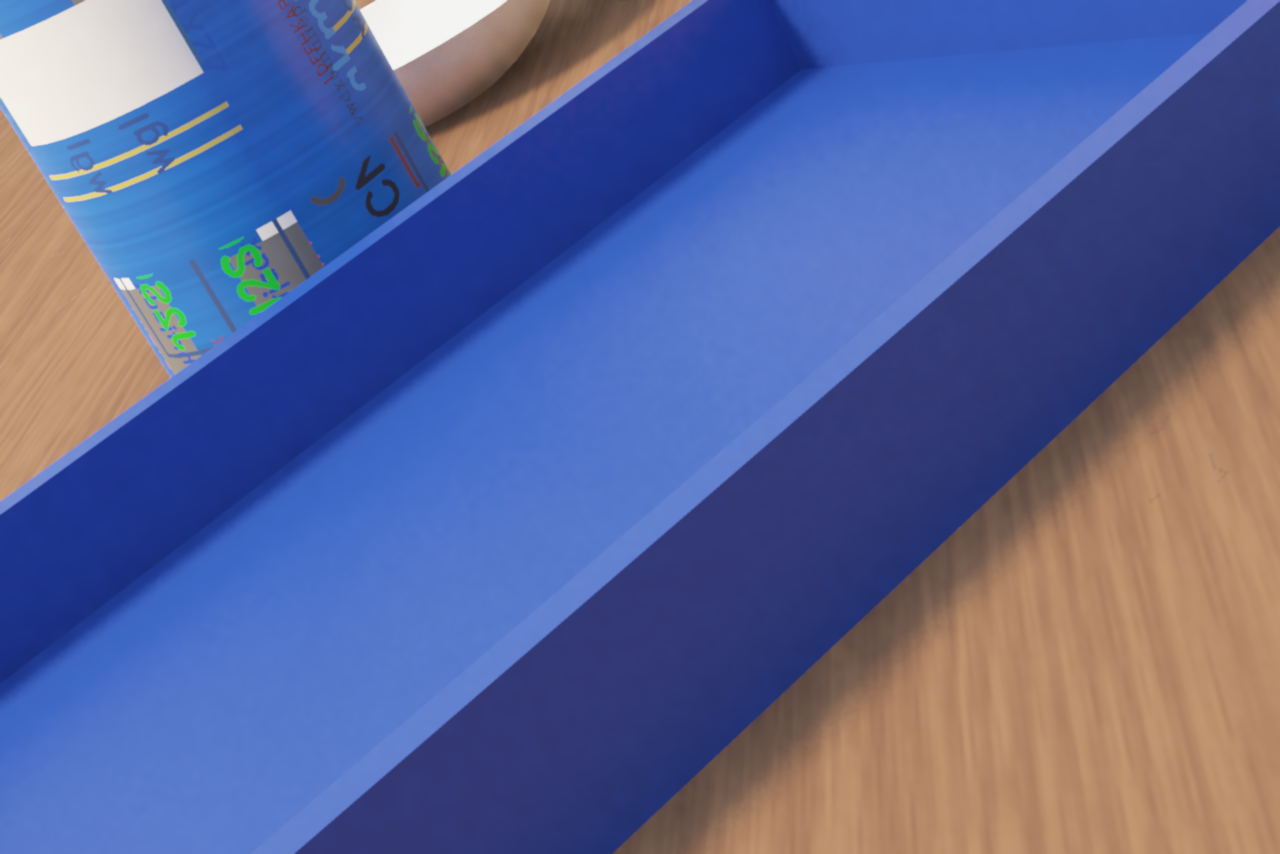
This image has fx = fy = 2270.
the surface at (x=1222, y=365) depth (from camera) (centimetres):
31
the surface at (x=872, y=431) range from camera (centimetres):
30
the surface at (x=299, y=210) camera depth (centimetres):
48
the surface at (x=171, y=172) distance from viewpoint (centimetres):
47
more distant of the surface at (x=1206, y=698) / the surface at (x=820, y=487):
surface at (x=820, y=487)
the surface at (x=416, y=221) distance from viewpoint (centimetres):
46
